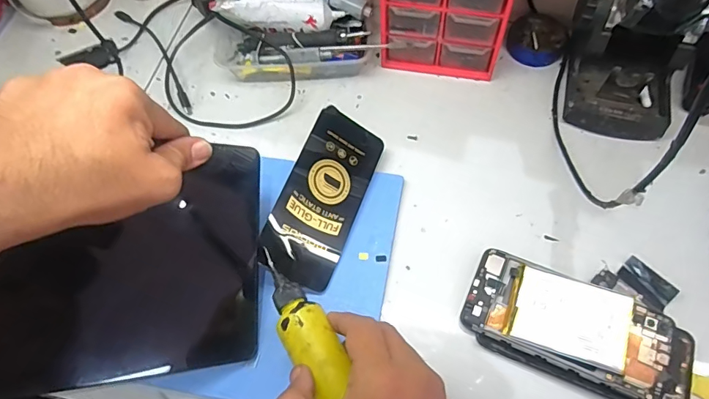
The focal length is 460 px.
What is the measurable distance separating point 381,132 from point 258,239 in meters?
0.18

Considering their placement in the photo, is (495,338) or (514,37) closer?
(495,338)

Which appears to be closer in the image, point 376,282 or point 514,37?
point 376,282

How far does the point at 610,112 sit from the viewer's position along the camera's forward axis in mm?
437

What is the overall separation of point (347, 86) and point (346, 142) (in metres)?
0.11

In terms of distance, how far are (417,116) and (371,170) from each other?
95 millimetres

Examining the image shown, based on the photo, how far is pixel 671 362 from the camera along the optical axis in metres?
0.34

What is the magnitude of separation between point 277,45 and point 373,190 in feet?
0.63

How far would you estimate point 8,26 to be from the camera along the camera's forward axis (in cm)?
57.3

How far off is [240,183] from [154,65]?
25.8 cm

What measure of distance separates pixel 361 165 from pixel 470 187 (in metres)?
0.11

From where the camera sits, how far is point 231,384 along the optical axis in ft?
1.18

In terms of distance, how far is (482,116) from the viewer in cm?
47.7

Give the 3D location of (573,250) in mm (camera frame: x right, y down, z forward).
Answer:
(198, 46, 400)

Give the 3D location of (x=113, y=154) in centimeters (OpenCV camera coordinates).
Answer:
(-13.4, -2.5, 26.6)

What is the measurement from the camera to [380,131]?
0.47 m

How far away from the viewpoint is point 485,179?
444mm

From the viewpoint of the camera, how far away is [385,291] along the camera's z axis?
392 mm

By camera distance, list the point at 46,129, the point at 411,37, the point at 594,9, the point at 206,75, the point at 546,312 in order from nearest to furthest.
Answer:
the point at 46,129 < the point at 546,312 < the point at 594,9 < the point at 411,37 < the point at 206,75

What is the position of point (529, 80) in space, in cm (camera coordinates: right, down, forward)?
(19.4, -13.0, 49.5)

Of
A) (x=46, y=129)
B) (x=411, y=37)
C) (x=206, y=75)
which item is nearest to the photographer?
(x=46, y=129)

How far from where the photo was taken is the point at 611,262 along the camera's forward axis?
38.9cm

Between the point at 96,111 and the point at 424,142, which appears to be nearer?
the point at 96,111
